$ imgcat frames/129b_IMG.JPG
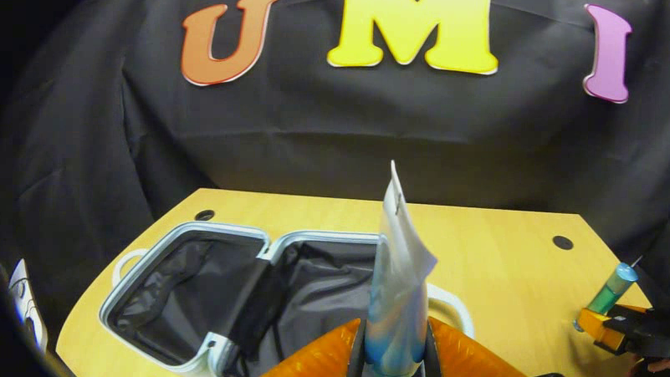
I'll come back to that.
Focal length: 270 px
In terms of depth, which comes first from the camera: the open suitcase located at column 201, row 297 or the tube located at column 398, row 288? The tube.
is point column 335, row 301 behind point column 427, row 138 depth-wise No.
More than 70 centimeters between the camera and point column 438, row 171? No.
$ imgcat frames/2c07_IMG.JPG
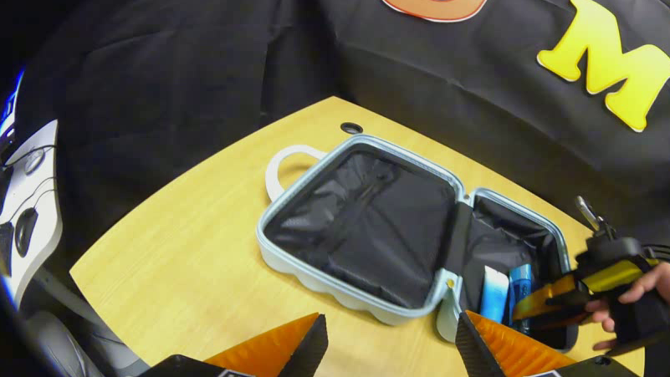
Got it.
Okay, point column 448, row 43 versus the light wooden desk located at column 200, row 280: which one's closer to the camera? The light wooden desk located at column 200, row 280.
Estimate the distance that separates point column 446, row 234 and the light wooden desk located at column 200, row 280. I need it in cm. Approx. 31.5 centimeters.
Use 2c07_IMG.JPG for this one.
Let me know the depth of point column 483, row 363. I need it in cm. Approx. 7.4 centimeters.
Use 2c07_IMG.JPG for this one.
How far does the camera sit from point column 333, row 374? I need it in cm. Approx. 20.4 centimeters.
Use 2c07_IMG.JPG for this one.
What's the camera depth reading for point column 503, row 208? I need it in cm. Approx. 40.7 centimeters.
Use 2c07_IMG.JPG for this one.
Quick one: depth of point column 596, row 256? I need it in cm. Approx. 16.2 centimeters.
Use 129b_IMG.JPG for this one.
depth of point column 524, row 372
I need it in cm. Approx. 19.2 centimeters.
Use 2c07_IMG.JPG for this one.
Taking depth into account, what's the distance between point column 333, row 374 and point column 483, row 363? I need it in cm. Approx. 19.2 centimeters.
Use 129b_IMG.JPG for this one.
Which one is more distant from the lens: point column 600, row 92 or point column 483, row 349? Point column 600, row 92.
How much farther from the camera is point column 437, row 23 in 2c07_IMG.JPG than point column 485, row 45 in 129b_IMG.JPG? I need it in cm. 6.2 centimeters.
